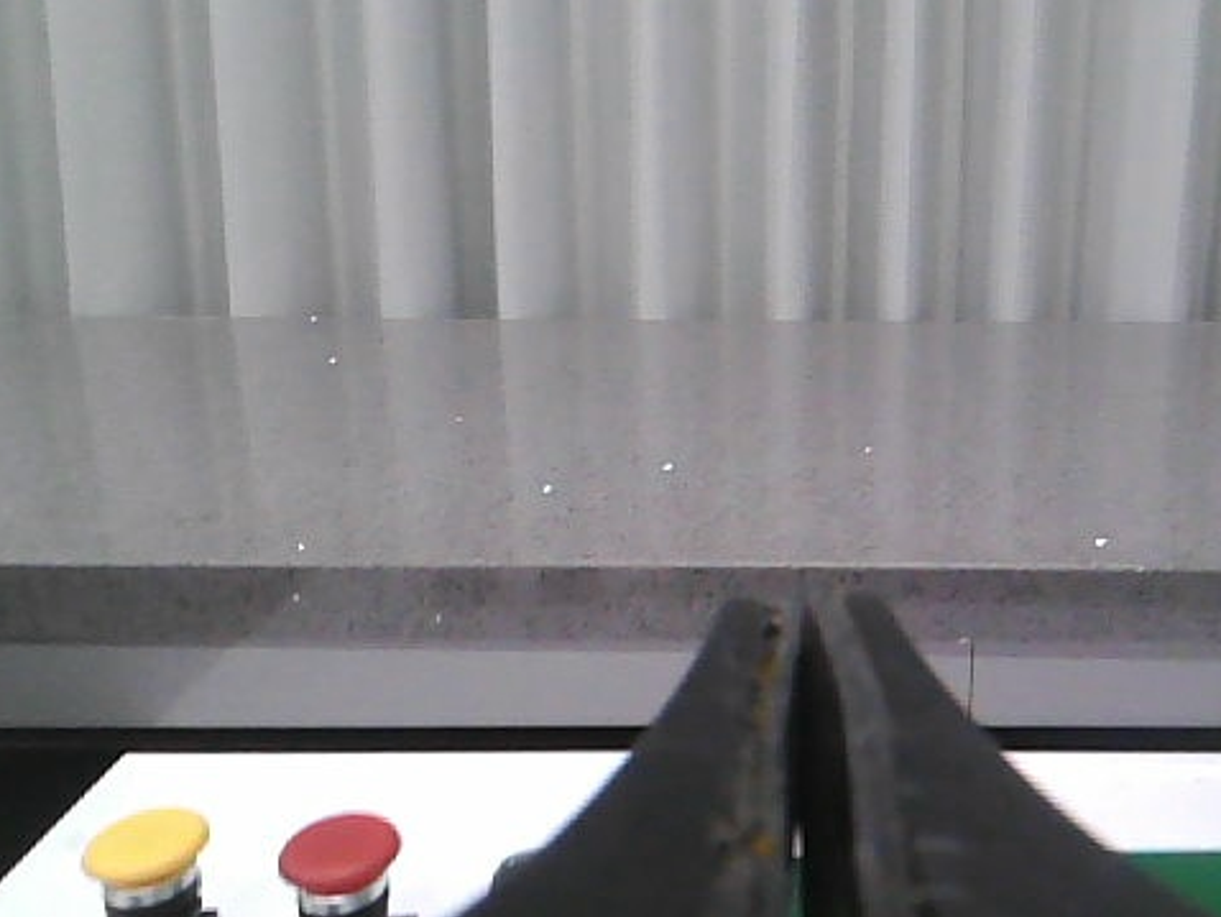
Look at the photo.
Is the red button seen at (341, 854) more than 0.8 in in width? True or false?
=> True.
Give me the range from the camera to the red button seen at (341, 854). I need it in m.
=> 0.409 m.
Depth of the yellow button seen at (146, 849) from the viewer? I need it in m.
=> 0.413 m.
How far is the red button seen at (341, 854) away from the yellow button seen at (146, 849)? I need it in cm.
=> 6.5 cm.
